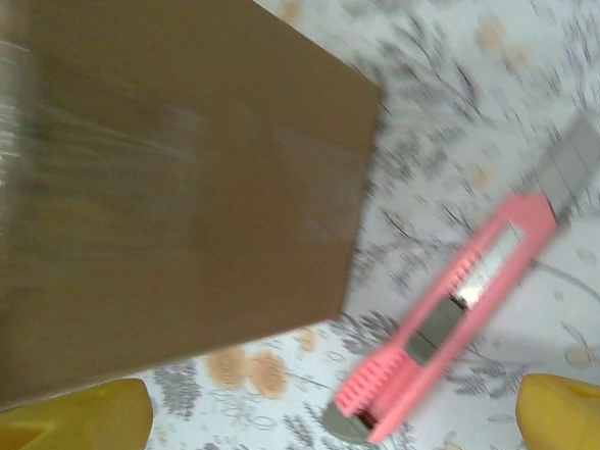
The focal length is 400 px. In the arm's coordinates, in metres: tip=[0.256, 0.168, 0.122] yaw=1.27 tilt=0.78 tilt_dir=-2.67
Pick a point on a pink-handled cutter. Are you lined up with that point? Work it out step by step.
Pink-handled cutter: at (386, 387)
Spot straight below the gripper: (464, 337)
Offset right in the picture: about -0.042 m
Offset up in the picture: about -0.028 m
Picture right, in the arm's axes = (cos(yaw), sin(yaw)) = (cos(1.27), sin(1.27)) = (0.296, 0.955)
Picture up, in the arm's axes = (-sin(yaw), cos(yaw)) = (-0.955, 0.296)
Move = offset right * picture right + offset up * picture up = -0.042 * (0.296, 0.955) + (-0.028) * (-0.955, 0.296) = (0.014, -0.048) m
Target = tip + move = (0.256, 0.168) + (0.014, -0.048) = (0.270, 0.120) m
Distance to move = sqrt(0.014^2 + (-0.048)^2) = 0.050 m
Lined up (within 0.02 m)? 0.050 >= 0.02, so no
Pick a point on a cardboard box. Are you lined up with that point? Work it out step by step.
Cardboard box: at (218, 245)
Spot straight below the gripper: (464, 337)
Offset right in the picture: about -0.060 m
Offset up in the picture: about 0.041 m
Picture right, in the arm's axes = (cos(yaw), sin(yaw)) = (cos(1.27), sin(1.27)) = (0.296, 0.955)
Picture up, in the arm's axes = (-sin(yaw), cos(yaw)) = (-0.955, 0.296)
Move = offset right * picture right + offset up * picture up = -0.060 * (0.296, 0.955) + 0.041 * (-0.955, 0.296) = (-0.057, -0.045) m
Target = tip + move = (0.256, 0.168) + (-0.057, -0.045) = (0.199, 0.123) m
Distance to move = sqrt((-0.057)^2 + (-0.045)^2) = 0.073 m
Lined up (within 0.02 m)? 0.073 >= 0.02, so no
